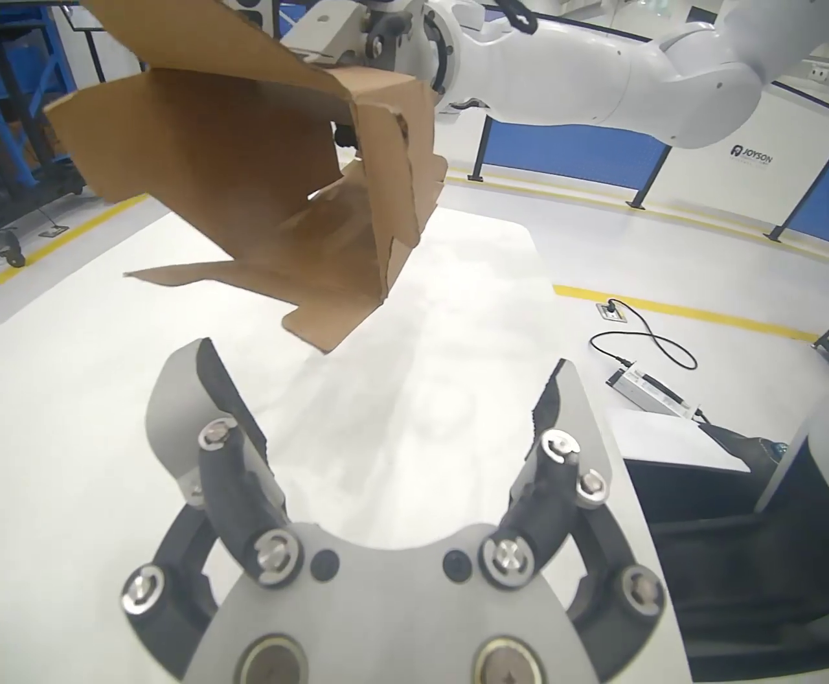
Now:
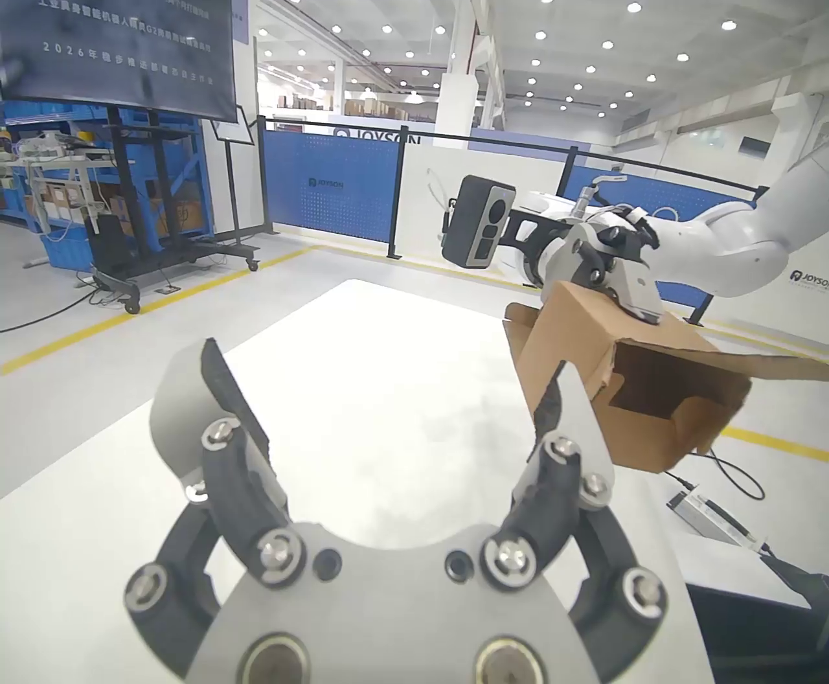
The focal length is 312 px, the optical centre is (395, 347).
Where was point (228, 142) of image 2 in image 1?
[88, 32]
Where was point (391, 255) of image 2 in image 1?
hidden
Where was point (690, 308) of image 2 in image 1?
[633, 191]
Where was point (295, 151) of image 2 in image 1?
hidden
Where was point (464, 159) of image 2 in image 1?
hidden
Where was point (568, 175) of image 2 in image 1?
hidden
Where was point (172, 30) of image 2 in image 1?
out of view
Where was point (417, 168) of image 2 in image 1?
hidden
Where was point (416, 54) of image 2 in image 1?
out of view
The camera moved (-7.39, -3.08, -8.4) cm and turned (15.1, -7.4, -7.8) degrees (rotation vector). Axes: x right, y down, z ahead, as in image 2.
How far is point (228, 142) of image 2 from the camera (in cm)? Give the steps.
Match in image 1: (88, 32)
Lens distortion: too large to triangulate
Depth by eye ≈ 234.9 cm
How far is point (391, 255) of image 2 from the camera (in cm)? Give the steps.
Match in image 1: hidden, so can't triangulate
Depth by eye ≈ 320.3 cm
